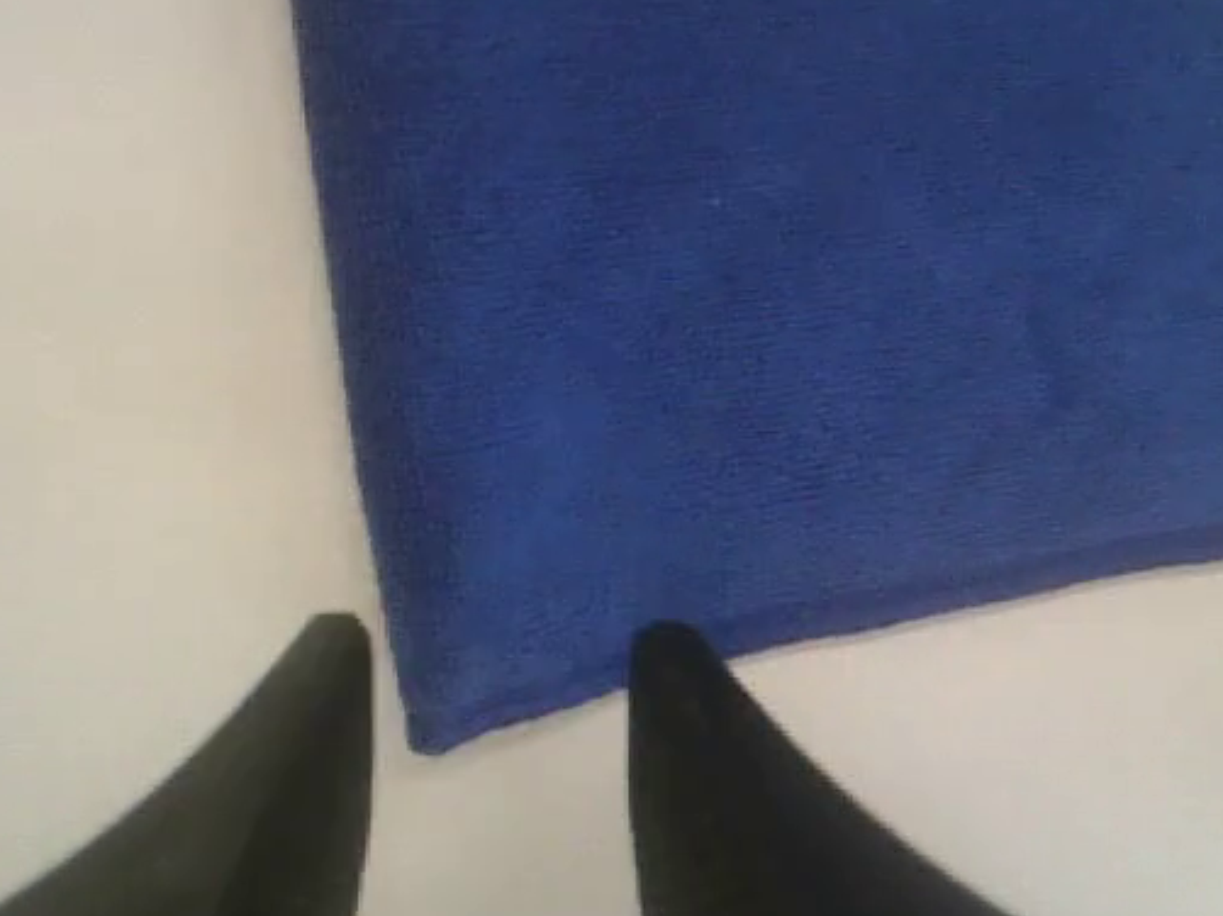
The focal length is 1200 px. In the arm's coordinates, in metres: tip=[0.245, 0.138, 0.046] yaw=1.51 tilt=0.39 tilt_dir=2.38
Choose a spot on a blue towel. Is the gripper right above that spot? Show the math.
Blue towel: at (805, 218)
Going straight down, the gripper lands at: (425, 627)
Offset right in the image ≈ 0.053 m
Offset up in the image ≈ 0.053 m
Image right, in the arm's axes = (cos(yaw), sin(yaw)) = (cos(1.51), sin(1.51)) = (0.061, 0.998)
Image up, in the arm's axes = (-sin(yaw), cos(yaw)) = (-0.998, 0.061)
Move = offset right * image right + offset up * image up = 0.053 * (0.061, 0.998) + 0.053 * (-0.998, 0.061) = (-0.050, 0.056) m
New position = tip + move = (0.245, 0.138) + (-0.050, 0.056) = (0.195, 0.194) m
Length of the move = sqrt((-0.050)^2 + 0.056^2) = 0.075 m
Lined up (within 0.02 m)? 0.075 >= 0.02, so no
